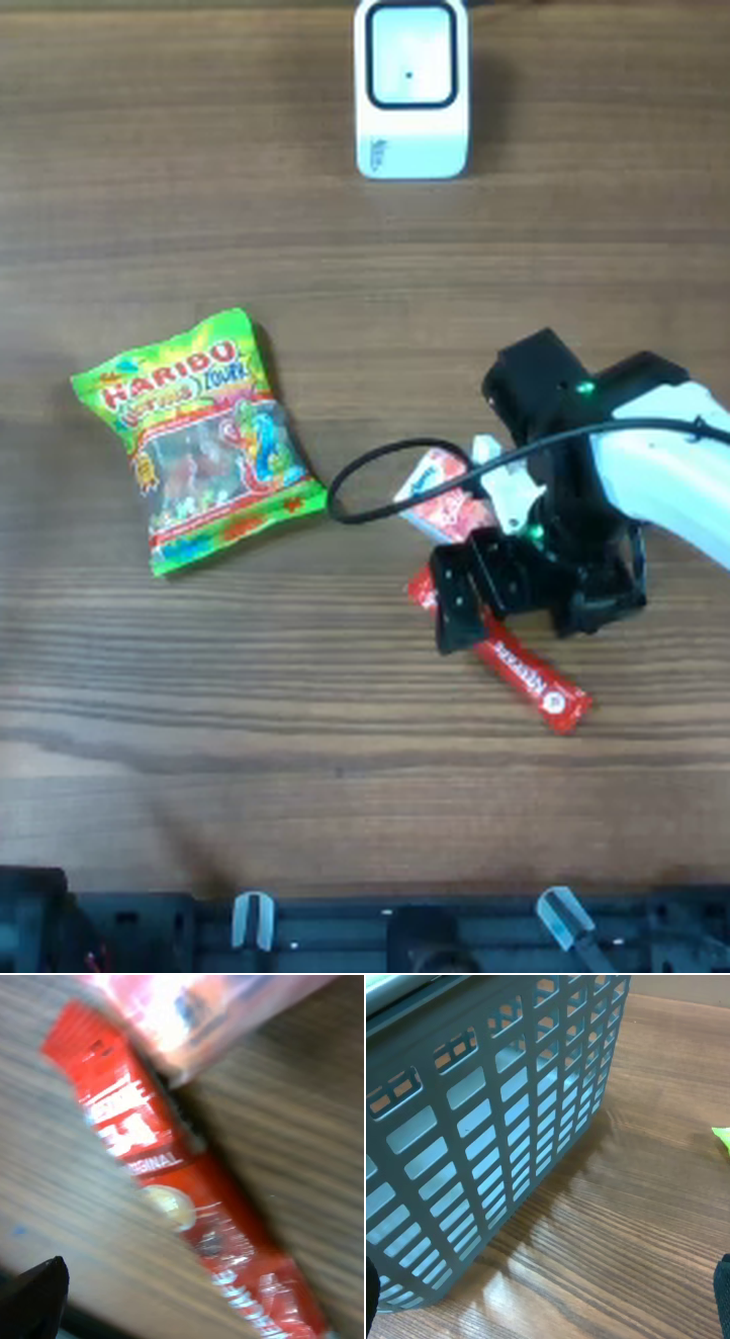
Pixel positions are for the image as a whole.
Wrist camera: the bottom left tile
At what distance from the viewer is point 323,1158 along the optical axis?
0.247ft

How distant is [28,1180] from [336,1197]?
128mm

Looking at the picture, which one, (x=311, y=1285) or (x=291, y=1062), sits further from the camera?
(x=311, y=1285)

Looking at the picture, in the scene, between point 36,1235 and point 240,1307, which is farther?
point 36,1235

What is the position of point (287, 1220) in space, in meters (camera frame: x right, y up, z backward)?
(0.031, -0.019, -0.093)

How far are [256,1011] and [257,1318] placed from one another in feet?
0.310

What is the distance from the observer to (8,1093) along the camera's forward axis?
118mm

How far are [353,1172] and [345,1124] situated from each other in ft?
0.045

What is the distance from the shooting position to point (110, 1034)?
0.242 ft

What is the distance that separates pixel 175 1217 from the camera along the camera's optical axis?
3.69 inches

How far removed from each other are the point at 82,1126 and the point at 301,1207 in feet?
0.239

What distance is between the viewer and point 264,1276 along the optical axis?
10.0cm

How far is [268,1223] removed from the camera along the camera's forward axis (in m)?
0.098

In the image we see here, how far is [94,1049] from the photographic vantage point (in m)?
0.078

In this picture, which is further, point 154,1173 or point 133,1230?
point 133,1230

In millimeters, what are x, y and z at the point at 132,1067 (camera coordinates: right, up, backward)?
(-10, 20, -74)

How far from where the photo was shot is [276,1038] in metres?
0.064
